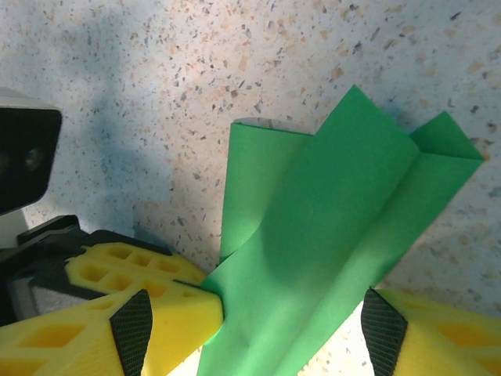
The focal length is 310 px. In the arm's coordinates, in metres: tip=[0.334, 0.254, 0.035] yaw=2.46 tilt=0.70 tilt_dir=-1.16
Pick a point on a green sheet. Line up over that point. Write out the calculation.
Green sheet: pixel (326, 209)
Going straight down, the gripper lands at: (281, 286)
Gap right in the image ≈ 0.017 m
Gap up in the image ≈ 0.030 m
Image right, in the arm's axes = (cos(yaw), sin(yaw)) = (cos(2.46), sin(2.46)) = (-0.777, 0.630)
Image up, in the arm's axes = (-sin(yaw), cos(yaw)) = (-0.630, -0.777)
Move = gap right * image right + gap up * image up = 0.017 * (-0.777, 0.630) + 0.030 * (-0.630, -0.777) = (-0.032, -0.013) m
Goal = tip + move = (0.334, 0.254) + (-0.032, -0.013) = (0.302, 0.241) m
Length of the move = sqrt((-0.032)^2 + (-0.013)^2) = 0.035 m
Lined up to begin with (within 0.02 m)? 0.035 >= 0.02, so no
